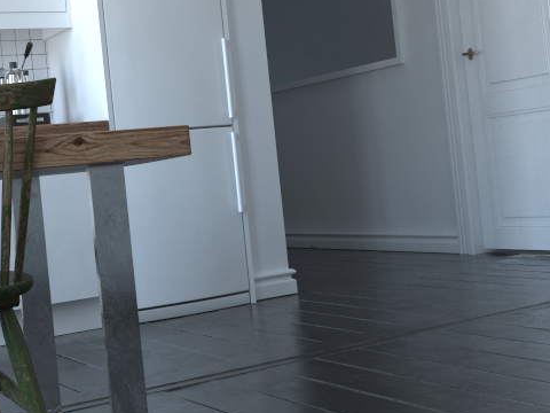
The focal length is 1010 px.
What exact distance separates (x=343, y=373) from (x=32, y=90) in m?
1.42

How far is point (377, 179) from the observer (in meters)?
6.46

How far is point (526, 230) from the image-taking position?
5.46m

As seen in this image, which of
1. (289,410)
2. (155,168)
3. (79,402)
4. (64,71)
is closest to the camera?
(289,410)

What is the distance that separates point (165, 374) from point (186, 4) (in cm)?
192

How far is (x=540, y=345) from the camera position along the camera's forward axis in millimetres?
3048

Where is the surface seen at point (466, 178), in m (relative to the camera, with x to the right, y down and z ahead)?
(1.08, -0.16, 5.71)

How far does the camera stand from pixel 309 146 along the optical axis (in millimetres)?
7100

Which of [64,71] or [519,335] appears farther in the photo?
[64,71]

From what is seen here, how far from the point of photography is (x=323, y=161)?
6973mm

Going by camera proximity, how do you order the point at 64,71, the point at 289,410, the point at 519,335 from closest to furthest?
the point at 289,410 → the point at 519,335 → the point at 64,71

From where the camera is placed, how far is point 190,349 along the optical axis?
11.8ft

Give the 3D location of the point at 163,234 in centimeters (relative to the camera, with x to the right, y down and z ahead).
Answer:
(-48, 12, 438)

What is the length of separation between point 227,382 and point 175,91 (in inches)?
70.6

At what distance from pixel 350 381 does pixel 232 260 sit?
1798 millimetres

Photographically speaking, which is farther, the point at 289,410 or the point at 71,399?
the point at 71,399

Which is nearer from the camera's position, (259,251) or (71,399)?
(71,399)

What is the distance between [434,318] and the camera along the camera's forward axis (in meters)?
3.71

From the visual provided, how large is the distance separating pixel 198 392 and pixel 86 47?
2.06 m

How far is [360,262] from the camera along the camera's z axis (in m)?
5.94

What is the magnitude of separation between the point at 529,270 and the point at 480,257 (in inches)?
30.0

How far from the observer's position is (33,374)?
1955 mm

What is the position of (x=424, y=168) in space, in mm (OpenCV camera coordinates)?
(894, -232, 6051)
